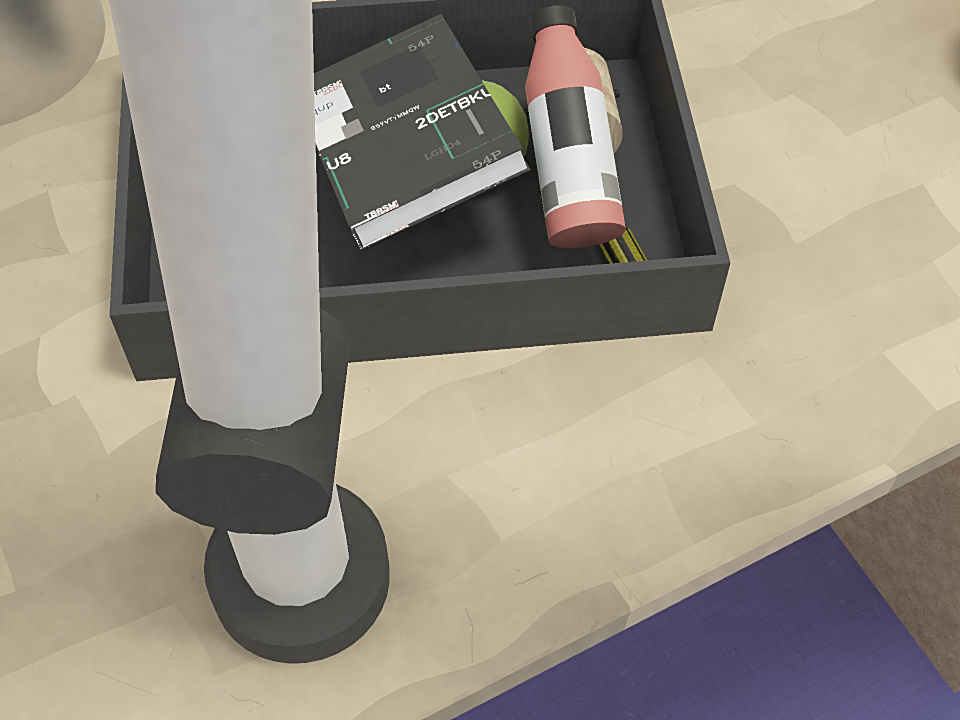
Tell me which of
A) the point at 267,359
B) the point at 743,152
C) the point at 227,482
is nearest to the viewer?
the point at 267,359

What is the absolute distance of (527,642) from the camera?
0.763 m

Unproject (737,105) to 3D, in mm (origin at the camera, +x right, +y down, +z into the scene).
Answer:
(193, -191, 993)

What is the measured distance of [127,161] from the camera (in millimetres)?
862

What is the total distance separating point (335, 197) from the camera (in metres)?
0.939

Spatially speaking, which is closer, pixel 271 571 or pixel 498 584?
pixel 271 571

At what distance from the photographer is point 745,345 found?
0.876m

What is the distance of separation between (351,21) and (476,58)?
0.101 meters

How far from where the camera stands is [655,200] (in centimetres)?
93.9

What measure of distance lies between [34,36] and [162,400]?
0.956 ft

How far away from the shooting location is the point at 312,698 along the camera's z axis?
0.745 meters

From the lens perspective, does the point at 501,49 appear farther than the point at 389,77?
Yes

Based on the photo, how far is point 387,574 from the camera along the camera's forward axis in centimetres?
76.4

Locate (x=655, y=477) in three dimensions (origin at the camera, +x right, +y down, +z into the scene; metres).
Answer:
(0.109, 0.073, 0.822)

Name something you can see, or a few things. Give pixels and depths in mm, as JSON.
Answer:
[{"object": "bottle", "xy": [571, 135], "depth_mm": 834}]

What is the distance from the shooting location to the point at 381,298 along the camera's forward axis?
81.1 cm

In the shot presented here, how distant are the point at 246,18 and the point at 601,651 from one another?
144.6 cm

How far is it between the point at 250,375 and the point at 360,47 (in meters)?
0.500
